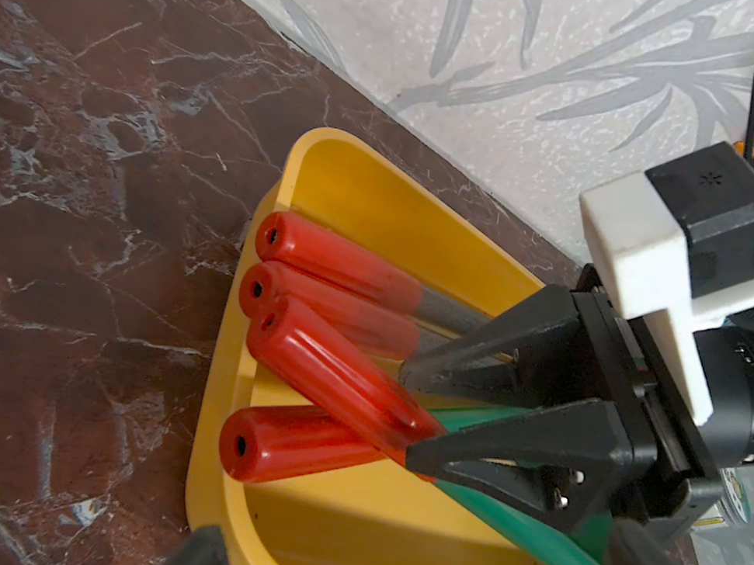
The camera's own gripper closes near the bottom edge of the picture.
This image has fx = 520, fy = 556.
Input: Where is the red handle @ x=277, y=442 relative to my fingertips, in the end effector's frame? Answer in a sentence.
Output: Using the gripper's own axes, the move from the fingertips to the red handle @ x=277, y=442 is 0.050 metres left, 0.054 metres down and 0.078 metres forward.
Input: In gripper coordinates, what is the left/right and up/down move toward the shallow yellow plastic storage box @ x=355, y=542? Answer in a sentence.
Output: To line the gripper up with the shallow yellow plastic storage box @ x=355, y=542 in its own frame, it should move 0.037 metres left and 0.194 metres down.
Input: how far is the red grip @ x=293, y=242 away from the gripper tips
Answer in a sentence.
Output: Measured at the fingertips, my distance to the red grip @ x=293, y=242 is 0.161 metres.
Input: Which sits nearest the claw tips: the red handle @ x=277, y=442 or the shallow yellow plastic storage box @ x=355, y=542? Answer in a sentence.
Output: Of the red handle @ x=277, y=442 and the shallow yellow plastic storage box, the fingers are closer to the red handle.
